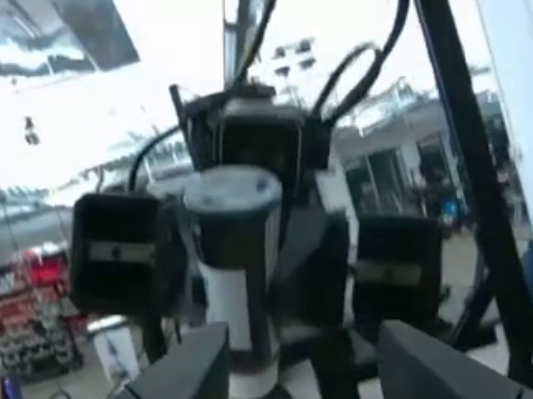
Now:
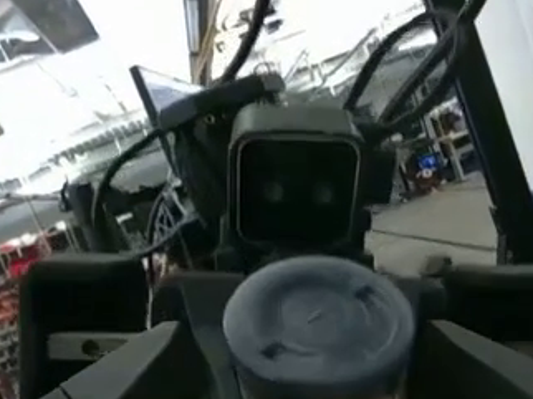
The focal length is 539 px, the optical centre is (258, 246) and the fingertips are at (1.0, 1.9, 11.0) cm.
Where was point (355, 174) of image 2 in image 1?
[298, 145]
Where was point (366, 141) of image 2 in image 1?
[306, 125]
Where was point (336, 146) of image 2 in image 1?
[287, 127]
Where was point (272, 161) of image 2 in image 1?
[247, 137]
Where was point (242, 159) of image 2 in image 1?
[224, 133]
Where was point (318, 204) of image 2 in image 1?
[275, 165]
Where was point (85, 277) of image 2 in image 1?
[118, 204]
